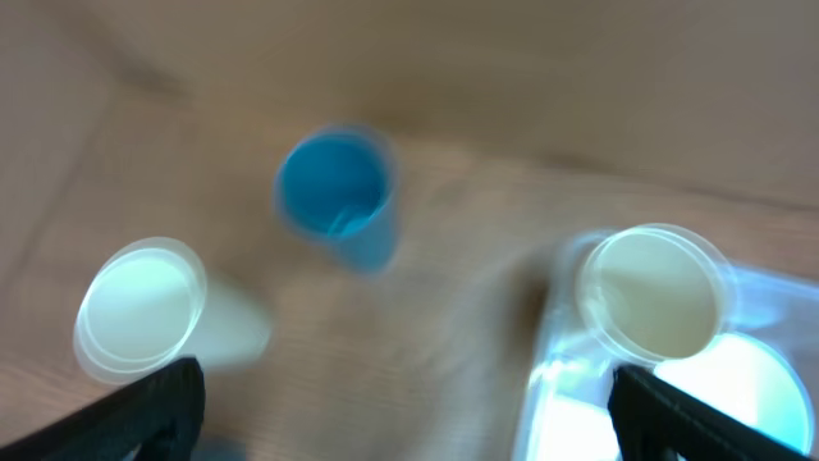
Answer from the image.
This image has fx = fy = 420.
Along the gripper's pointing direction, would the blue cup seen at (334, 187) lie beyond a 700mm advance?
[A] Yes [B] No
B
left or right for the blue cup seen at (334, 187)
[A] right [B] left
B
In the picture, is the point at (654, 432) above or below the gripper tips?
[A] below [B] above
A
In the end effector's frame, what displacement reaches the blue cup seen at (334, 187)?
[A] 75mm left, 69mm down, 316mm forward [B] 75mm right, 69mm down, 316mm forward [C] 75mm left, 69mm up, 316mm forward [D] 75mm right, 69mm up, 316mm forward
A
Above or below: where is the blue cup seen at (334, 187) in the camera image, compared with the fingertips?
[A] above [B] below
A
